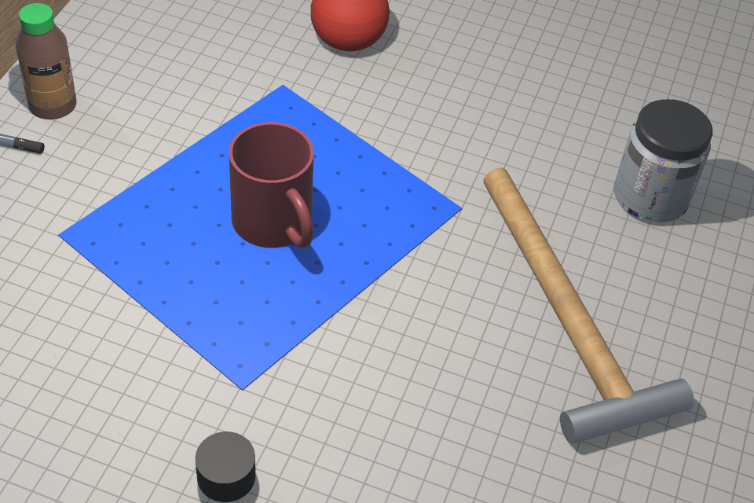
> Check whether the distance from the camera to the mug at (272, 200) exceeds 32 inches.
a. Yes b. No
a. Yes
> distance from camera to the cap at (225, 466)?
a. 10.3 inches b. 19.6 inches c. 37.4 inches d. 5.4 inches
c. 37.4 inches
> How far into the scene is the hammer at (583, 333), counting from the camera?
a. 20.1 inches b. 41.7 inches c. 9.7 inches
b. 41.7 inches
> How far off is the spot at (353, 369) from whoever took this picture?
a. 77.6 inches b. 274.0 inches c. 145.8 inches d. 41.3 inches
d. 41.3 inches
